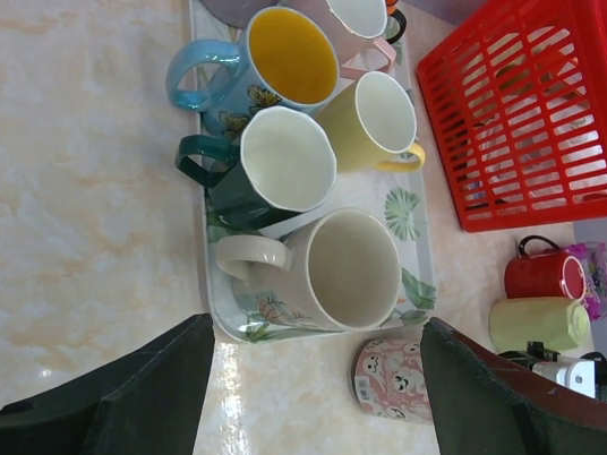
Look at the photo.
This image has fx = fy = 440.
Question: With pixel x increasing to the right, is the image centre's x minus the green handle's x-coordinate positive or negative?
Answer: positive

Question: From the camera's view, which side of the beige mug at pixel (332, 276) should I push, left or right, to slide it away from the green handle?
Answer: left

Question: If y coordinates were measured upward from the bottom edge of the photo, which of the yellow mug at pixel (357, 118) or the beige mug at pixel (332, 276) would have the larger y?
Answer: the yellow mug

